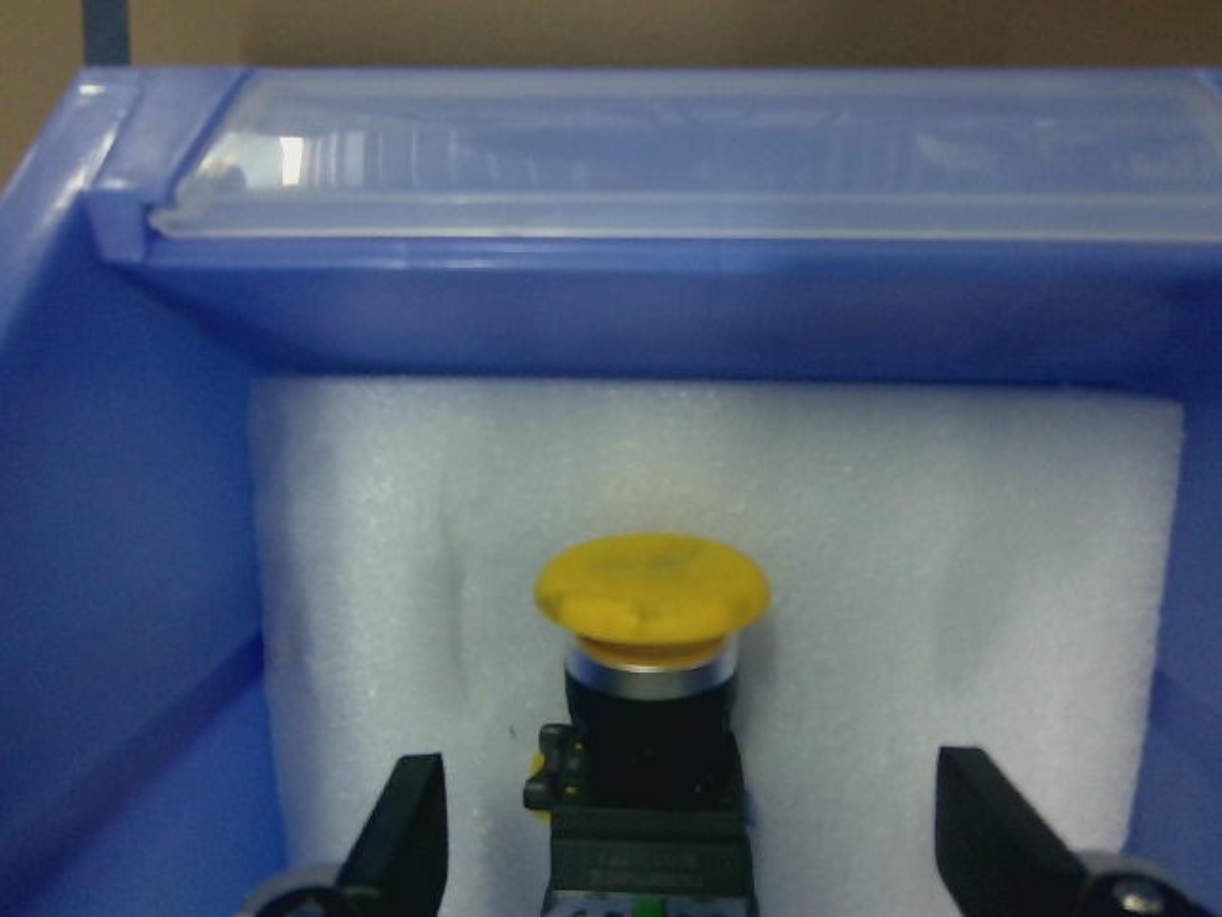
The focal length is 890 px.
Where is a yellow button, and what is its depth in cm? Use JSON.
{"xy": [631, 591], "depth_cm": 13.9}
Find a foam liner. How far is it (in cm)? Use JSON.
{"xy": [961, 543], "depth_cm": 16.5}
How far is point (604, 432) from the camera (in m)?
0.17
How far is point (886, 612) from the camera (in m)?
0.17
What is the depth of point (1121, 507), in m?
0.16
